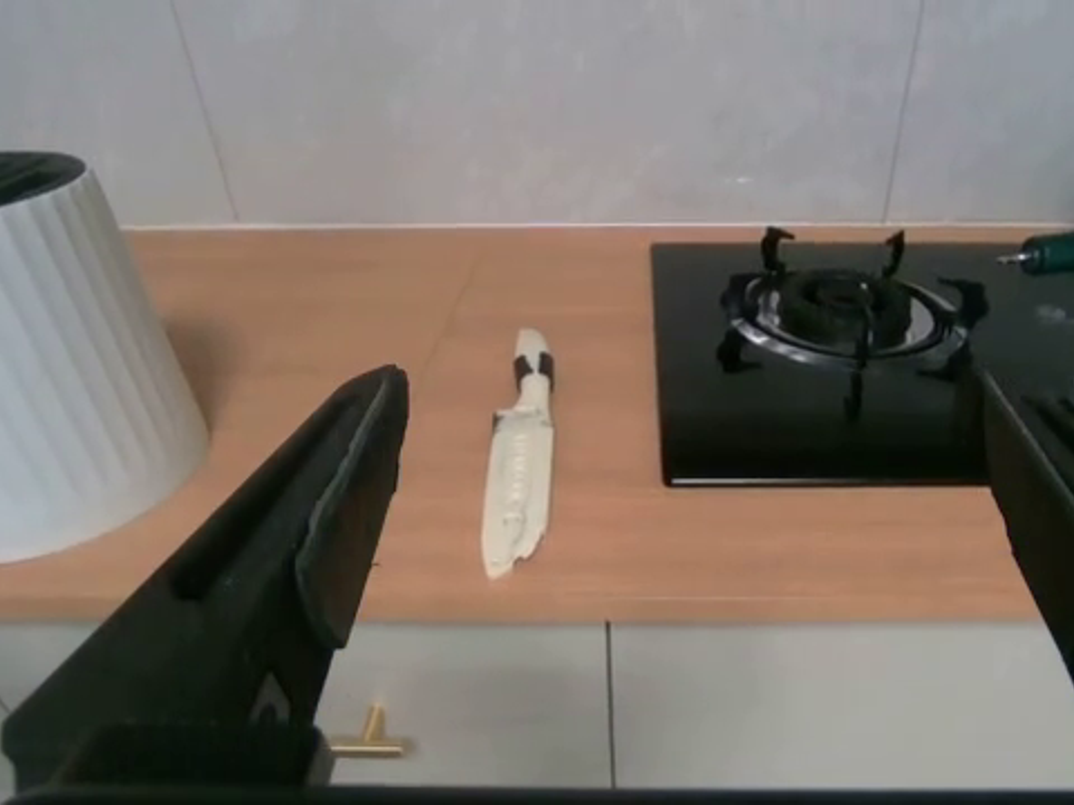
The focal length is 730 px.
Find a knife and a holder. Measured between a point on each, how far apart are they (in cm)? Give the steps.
Knife: at (517, 448), depth: about 46.4 cm
Holder: at (32, 347), depth: about 40.2 cm
Gap across the image: about 26.7 cm
Depth gap = 46.4 - 40.2 = 6.2 cm
Distance = sqrt(gap across the image^2 + depth gap^2) = sqrt(26.7^2 + 6.2^2) = 27.4 cm
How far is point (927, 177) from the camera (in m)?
0.84
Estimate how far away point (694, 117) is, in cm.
79.9
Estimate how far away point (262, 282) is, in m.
0.69
